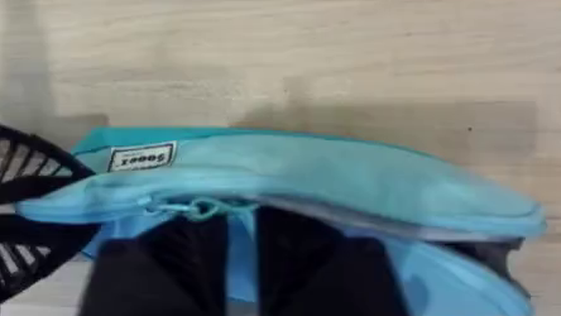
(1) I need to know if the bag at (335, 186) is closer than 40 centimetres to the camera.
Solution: Yes
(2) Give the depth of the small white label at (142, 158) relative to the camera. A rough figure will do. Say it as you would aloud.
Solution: Twenty-two centimetres
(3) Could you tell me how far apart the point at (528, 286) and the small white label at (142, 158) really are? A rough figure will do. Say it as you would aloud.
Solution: Twenty-two centimetres
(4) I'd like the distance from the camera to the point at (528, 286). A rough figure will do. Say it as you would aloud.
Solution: Twenty-six centimetres
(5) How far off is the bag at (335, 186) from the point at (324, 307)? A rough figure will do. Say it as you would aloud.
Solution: Eight centimetres
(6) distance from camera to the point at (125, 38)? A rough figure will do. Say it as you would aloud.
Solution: Twenty-seven centimetres
